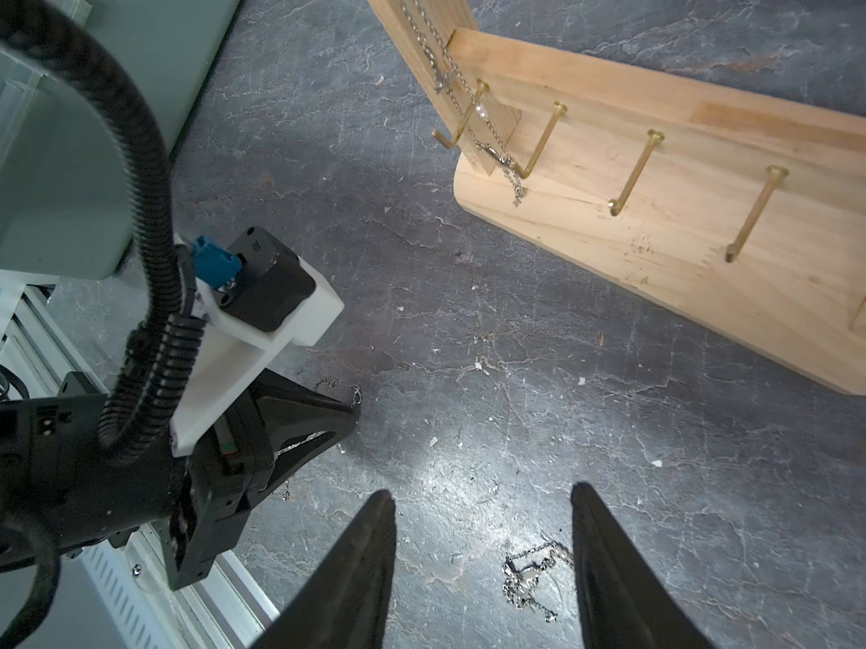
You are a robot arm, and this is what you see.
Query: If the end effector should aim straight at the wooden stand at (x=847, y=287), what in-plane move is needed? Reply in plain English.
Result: Translate 16.8 centimeters right and 2.3 centimeters up.
